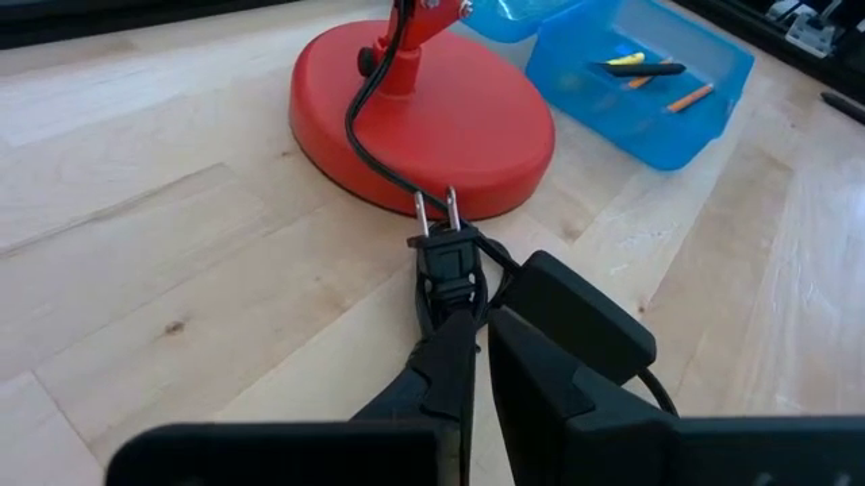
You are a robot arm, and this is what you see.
Operator: For a straight-on approach to the orange pencil located at (689, 99), what lateral and vertical repositioning does the gripper need first? Roughly is fine. Reply in plain English.
Robot: About 201 mm to the right and 48 mm up.
Operator: With depth held fixed, what translation aligns the gripper with the yellow marker located at (625, 60)? Roughly is fine. Reply in plain English.
Robot: Just 145 mm to the right and 78 mm up.
Operator: How far does the hand have to reach forward to get level with the yellow marker located at (625, 60)? Roughly is fine. Reply in plain English.
Robot: 294 mm or so.
